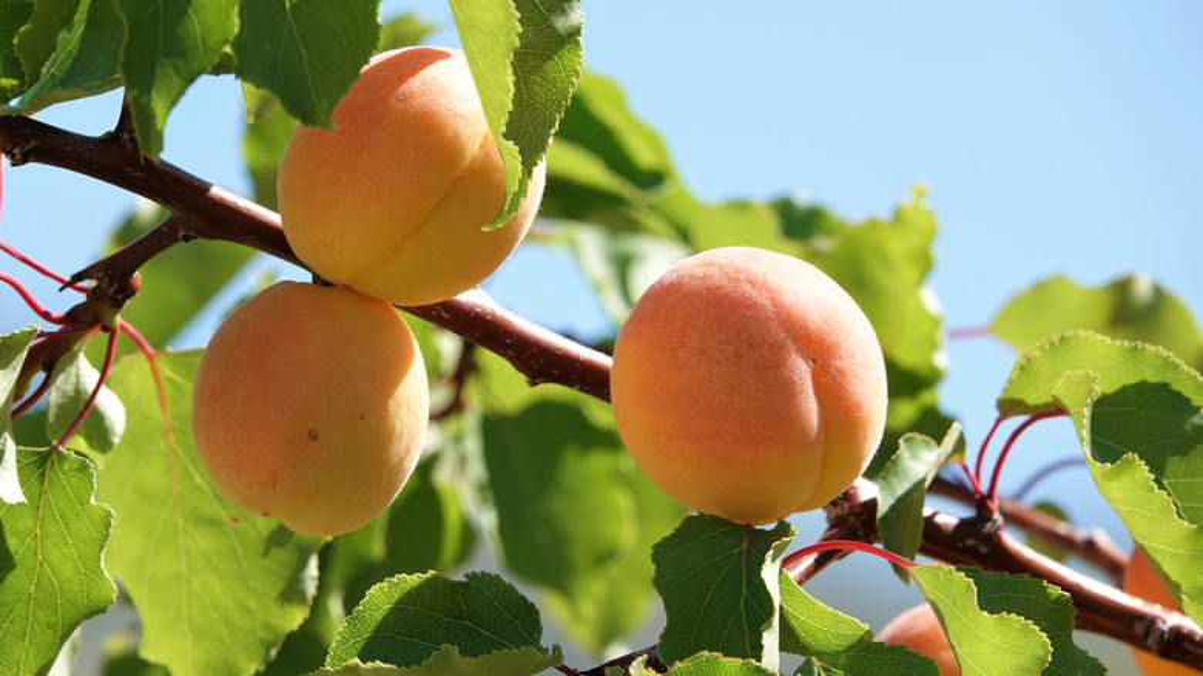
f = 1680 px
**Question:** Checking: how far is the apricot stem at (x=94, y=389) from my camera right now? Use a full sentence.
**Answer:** Measured from the camera, the apricot stem at (x=94, y=389) is 0.323m away.

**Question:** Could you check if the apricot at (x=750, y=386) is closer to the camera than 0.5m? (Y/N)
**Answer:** Y.

